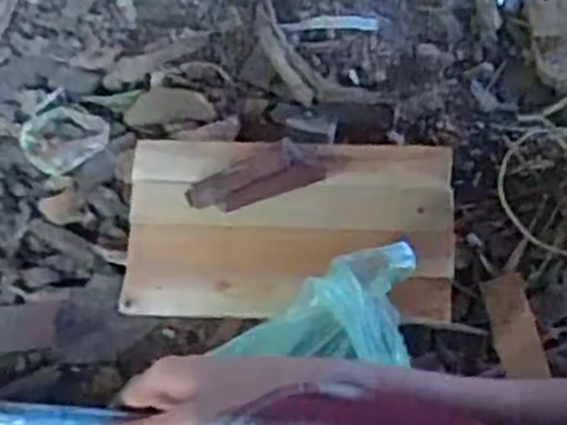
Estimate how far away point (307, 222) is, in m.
0.819
